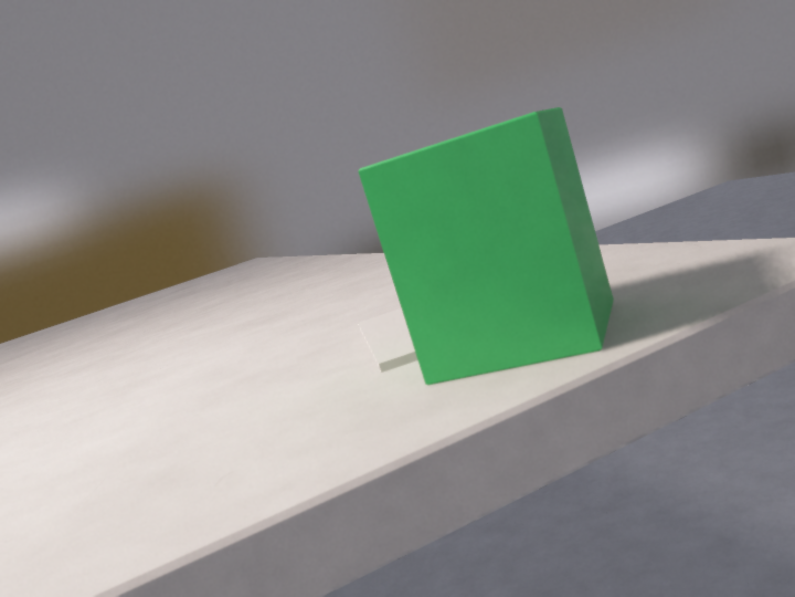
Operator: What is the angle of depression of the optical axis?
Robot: 9°.
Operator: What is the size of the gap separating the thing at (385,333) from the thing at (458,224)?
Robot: 0.2 inches.
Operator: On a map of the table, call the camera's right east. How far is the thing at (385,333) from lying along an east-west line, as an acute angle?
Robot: 82°.
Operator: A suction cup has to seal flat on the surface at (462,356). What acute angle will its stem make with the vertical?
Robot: 90°.
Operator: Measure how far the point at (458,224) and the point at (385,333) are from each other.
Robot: 5.4 inches.
